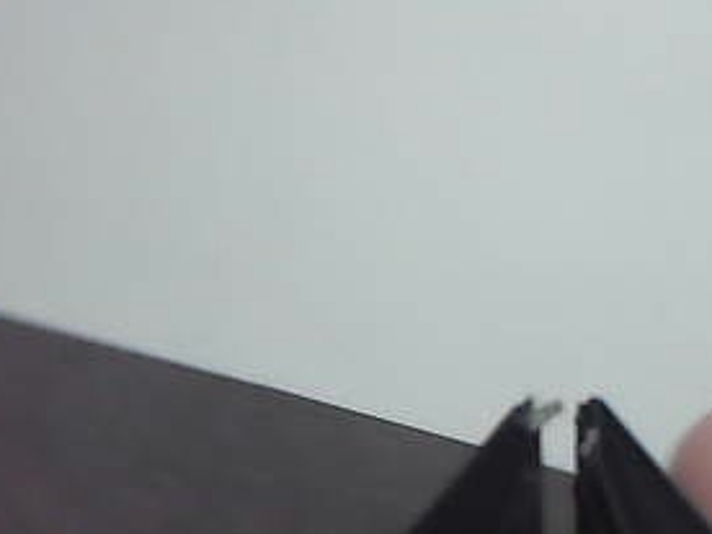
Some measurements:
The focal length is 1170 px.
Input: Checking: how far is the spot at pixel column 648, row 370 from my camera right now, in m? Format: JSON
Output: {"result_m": 0.772}
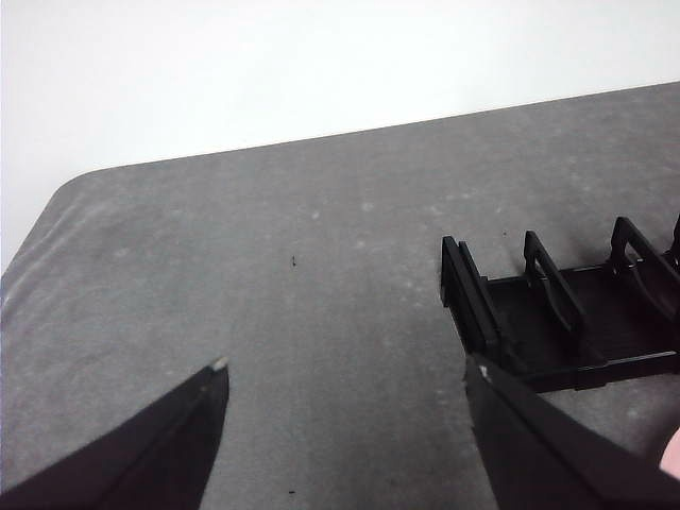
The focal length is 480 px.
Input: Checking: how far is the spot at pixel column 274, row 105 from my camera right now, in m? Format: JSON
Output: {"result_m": 0.713}
